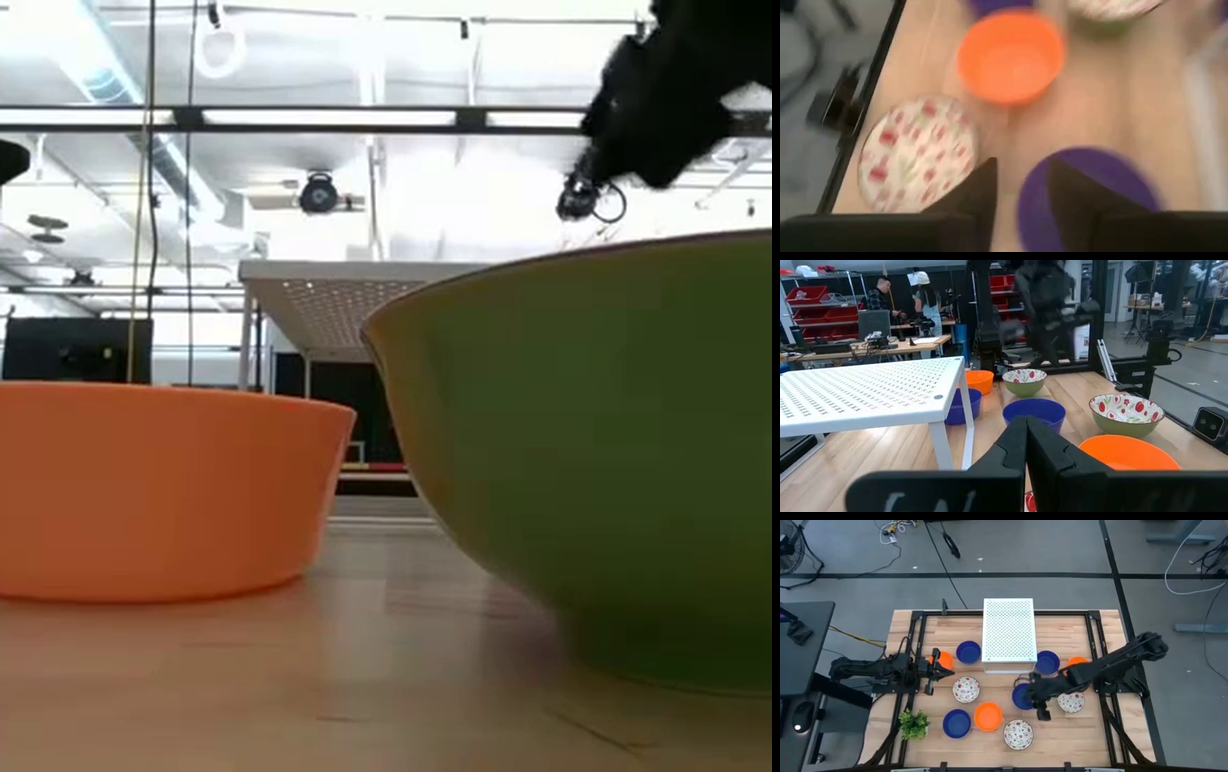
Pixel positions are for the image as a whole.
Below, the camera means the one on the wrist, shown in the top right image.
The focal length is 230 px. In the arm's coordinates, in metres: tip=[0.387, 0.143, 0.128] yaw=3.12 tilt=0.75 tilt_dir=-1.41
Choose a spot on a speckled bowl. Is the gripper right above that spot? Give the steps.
Speckled bowl: at (916, 154)
Spot straight below the gripper: (1032, 188)
Offset right in the image ≈ -0.124 m
Offset up in the image ≈ 0.039 m
Image right, in the arm's axes = (cos(yaw), sin(yaw)) = (cos(3.12), sin(3.12)) = (-1.000, 0.022)
Image up, in the arm's axes = (-sin(yaw), cos(yaw)) = (-0.022, -1.000)
Move = offset right × image right + offset up × image up = -0.124 × (-1.000, 0.022) + 0.039 × (-0.022, -1.000) = (0.123, -0.042) m
New position = tip + move = (0.387, 0.143) + (0.123, -0.042) = (0.510, 0.101) m
Length of the move = √(0.123² + (-0.042)²) = 0.130 m
Lined up (within 0.02 m)? 0.130 ≥ 0.02, so no
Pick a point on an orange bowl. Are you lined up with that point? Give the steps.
Orange bowl: at (1011, 56)
Spot straight below the gripper: (1032, 188)
Offset right in the image ≈ -0.021 m
Offset up in the image ≈ 0.171 m
Image right, in the arm's axes = (cos(yaw), sin(yaw)) = (cos(3.12), sin(3.12)) = (-1.000, 0.022)
Image up, in the arm's axes = (-sin(yaw), cos(yaw)) = (-0.022, -1.000)
Move = offset right × image right + offset up × image up = -0.021 × (-1.000, 0.022) + 0.171 × (-0.022, -1.000) = (0.017, -0.171) m
New position = tip + move = (0.387, 0.143) + (0.017, -0.171) = (0.404, -0.028) m
Length of the move = √(0.017² + (-0.171)²) = 0.172 m
Lined up (within 0.02 m)? 0.172 ≥ 0.02, so no
